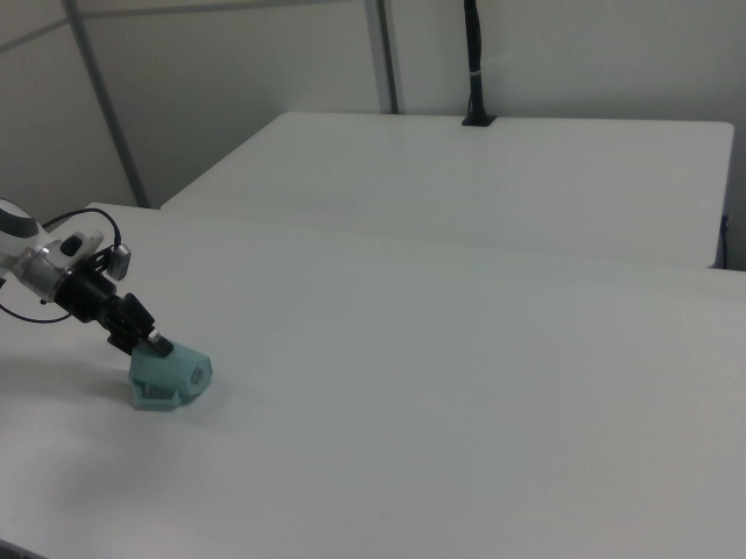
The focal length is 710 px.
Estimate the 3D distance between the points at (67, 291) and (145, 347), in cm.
14.2
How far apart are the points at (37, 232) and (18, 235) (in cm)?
6.2
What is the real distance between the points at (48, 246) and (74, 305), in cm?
9.7
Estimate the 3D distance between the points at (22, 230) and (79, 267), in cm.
11.3
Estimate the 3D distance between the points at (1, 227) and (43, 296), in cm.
13.8
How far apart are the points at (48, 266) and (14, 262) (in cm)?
5.6
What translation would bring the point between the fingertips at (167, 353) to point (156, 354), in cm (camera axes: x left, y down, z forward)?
1.8, 0.2, 0.5
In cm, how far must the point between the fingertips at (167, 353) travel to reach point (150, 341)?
3.4
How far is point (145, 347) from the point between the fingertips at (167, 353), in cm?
3.7
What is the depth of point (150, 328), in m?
1.078
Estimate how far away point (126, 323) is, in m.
1.076
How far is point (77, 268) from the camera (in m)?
1.076
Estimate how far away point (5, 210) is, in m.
0.985
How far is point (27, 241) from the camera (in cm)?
99.9
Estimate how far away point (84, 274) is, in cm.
106.9
